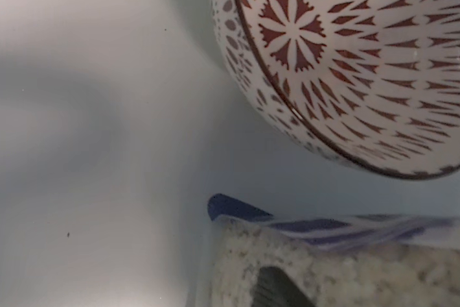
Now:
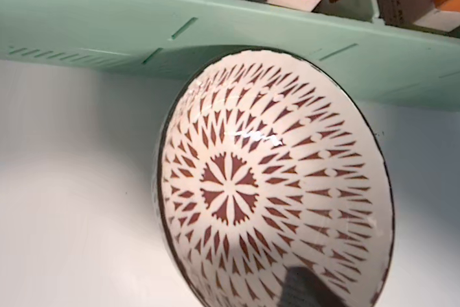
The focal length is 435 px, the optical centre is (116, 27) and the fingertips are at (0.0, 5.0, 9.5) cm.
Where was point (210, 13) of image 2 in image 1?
out of view
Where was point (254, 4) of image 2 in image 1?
out of view
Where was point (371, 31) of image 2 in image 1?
out of view
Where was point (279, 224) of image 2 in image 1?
[349, 78]
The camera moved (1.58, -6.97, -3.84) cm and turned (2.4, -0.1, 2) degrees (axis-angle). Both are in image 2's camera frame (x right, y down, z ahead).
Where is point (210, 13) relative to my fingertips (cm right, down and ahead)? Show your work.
Match in image 1: out of view, so can't triangulate
Estimated depth ≈ 16.9 cm
Right of the camera = (x - centre x) · depth / focal length = (210 - 116) · 16.9 / 435 = 3.7 cm
Down from the camera = (y - centre y) · depth / focal length = (13 - 27) · 16.9 / 435 = -0.5 cm
Offset = (right, down, depth) - fingertips = (3.7, -0.5, 16.9) - (0.0, 5.0, 9.5) = (3.7, -5.5, 7.4) cm
Would the fingertips close on that exact spot? no
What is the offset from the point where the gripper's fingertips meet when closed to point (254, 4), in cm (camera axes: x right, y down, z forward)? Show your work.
Match in image 1: out of view, so can't triangulate
Estimated depth ≈ 16.6 cm
Right of the camera = (x - centre x) · depth / focal length = (254 - 116) · 16.6 / 435 = 5.3 cm
Down from the camera = (y - centre y) · depth / focal length = (4 - 27) · 16.6 / 435 = -0.9 cm
Offset = (right, down, depth) - fingertips = (5.3, -0.9, 16.6) - (0.0, 5.0, 9.5) = (5.3, -5.9, 7.1) cm
Would the fingertips close on that exact spot? no
